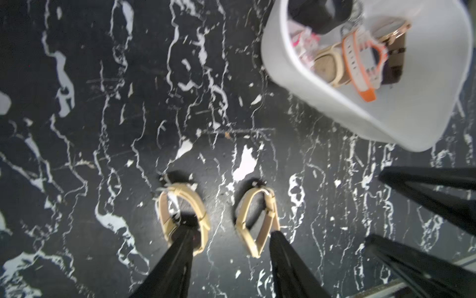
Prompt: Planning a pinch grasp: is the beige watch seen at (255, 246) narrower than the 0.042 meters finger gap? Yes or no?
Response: no

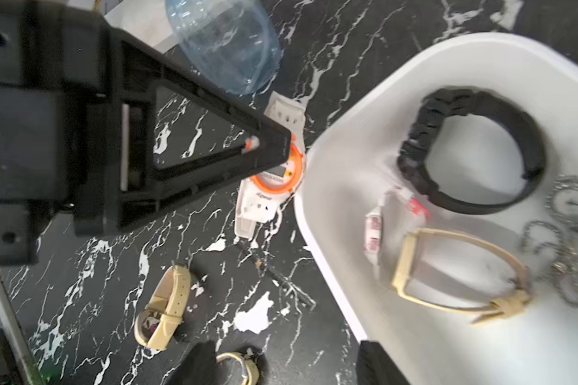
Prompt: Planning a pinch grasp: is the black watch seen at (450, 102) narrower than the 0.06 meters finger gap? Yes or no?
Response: no

